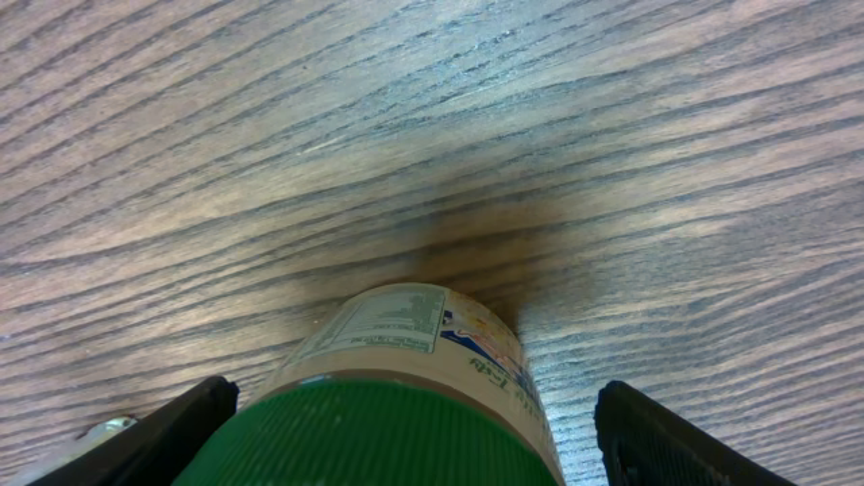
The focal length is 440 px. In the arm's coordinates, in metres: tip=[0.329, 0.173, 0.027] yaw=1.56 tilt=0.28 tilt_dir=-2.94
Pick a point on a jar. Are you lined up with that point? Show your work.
Jar: at (392, 331)
Spot straight below the gripper: (435, 341)
Error right in the picture ≈ -0.007 m
Error up in the picture ≈ 0.018 m
Picture right, in the arm's axes = (cos(yaw), sin(yaw)) = (cos(1.56), sin(1.56)) = (0.011, 1.000)
Picture up, in the arm's axes = (-sin(yaw), cos(yaw)) = (-1.000, 0.011)
Move = error right × picture right + error up × picture up = -0.007 × (0.011, 1.000) + 0.018 × (-1.000, 0.011) = (-0.018, -0.007) m
Goal = tip + move = (0.329, 0.173) + (-0.018, -0.007) = (0.311, 0.166) m
Distance to move = √((-0.018)² + (-0.007)²) = 0.019 m
Lined up (within 0.02 m)? 0.019 < 0.02, so yes
